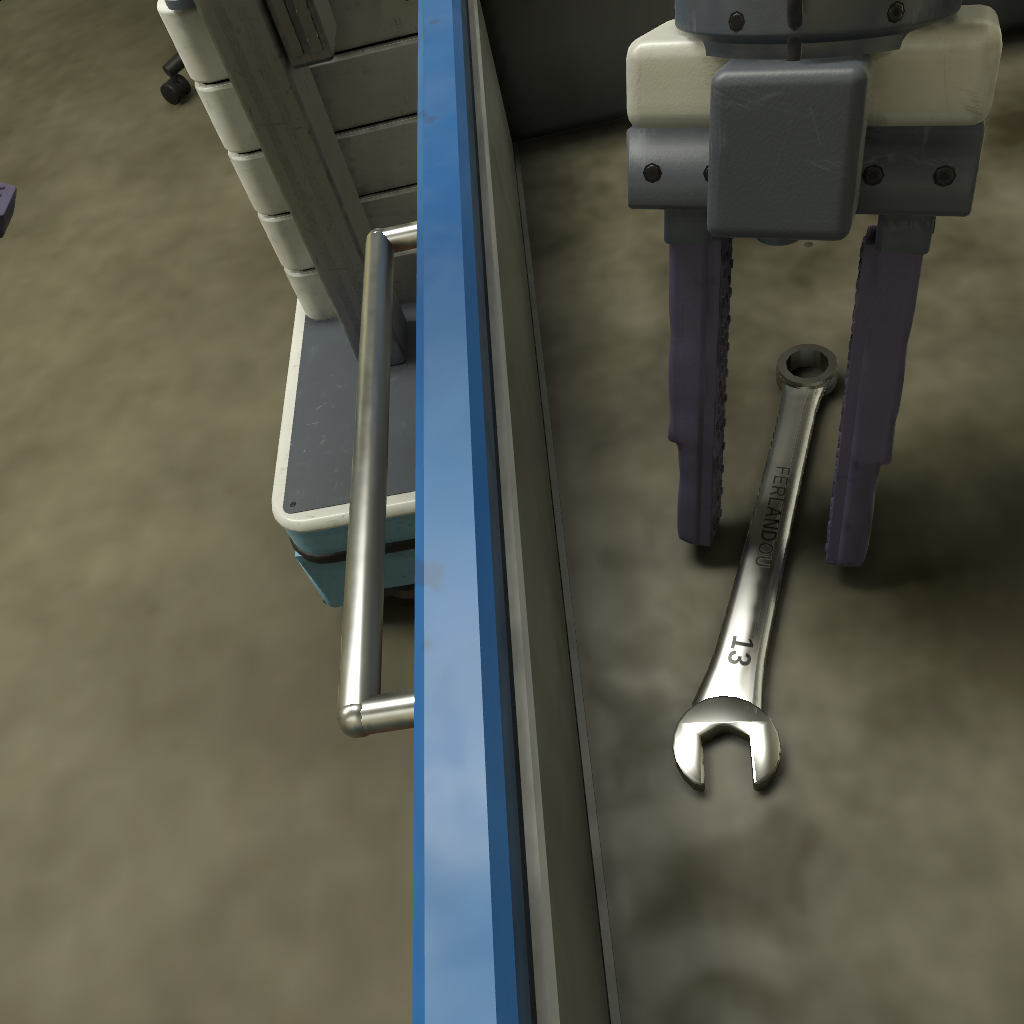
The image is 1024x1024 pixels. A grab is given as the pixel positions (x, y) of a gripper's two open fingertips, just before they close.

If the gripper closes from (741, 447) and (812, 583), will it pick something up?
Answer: No

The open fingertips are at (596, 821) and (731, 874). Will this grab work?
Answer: No

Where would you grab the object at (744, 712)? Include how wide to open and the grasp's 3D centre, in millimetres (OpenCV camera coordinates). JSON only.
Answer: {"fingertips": [[712, 534], [825, 553]], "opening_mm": 36, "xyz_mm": [83, 10, 310]}

